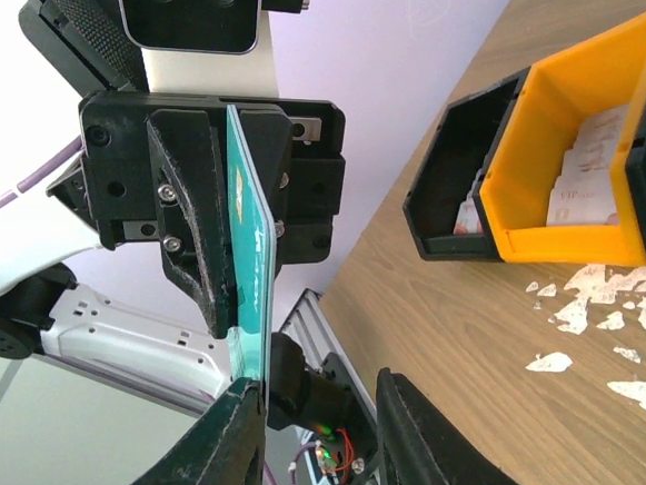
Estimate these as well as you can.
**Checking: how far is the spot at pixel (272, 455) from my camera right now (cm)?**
roughly 61.7cm

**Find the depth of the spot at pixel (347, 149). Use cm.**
roughly 74.6cm

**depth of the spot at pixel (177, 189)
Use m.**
roughly 0.131m

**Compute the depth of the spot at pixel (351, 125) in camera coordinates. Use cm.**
roughly 73.6cm

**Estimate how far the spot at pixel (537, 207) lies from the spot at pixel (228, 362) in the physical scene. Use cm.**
roughly 33.1cm

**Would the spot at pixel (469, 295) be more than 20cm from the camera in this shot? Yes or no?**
yes

